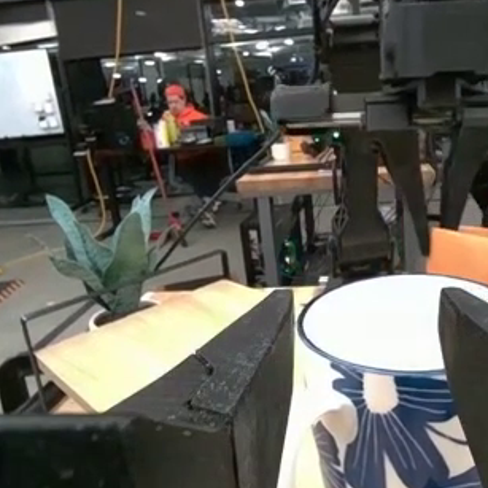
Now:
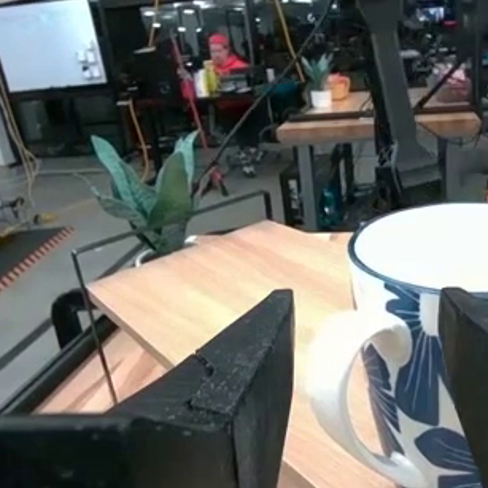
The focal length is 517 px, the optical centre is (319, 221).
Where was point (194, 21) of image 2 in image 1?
[155, 72]
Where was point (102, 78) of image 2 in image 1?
[59, 128]
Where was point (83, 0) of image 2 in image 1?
[41, 52]
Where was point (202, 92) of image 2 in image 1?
[162, 143]
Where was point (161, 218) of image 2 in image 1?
[116, 279]
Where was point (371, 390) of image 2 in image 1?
[322, 464]
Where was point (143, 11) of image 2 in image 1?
[104, 63]
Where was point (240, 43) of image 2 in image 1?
[201, 95]
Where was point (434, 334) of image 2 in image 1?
[378, 410]
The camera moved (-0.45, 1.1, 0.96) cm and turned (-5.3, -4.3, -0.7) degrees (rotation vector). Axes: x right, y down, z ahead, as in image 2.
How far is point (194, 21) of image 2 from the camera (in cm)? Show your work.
Same point in image 1: (155, 72)
Lens distortion: small
Corrected for the turn = (155, 72) rotated by (5.3, 4.3, 0.7) degrees = (194, 21)
Disparity in x = 194 − 194 = 0 px, too small to triangulate
Depth by eye ≈ 479.6 cm
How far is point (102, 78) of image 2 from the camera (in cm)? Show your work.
Same point in image 1: (59, 128)
Lens distortion: small
Corrected for the turn = (59, 128) rotated by (5.3, 4.3, 0.7) degrees = (103, 79)
Disparity in x = 103 − 102 = 1 px, too small to triangulate
Depth by eye ≈ 511.3 cm
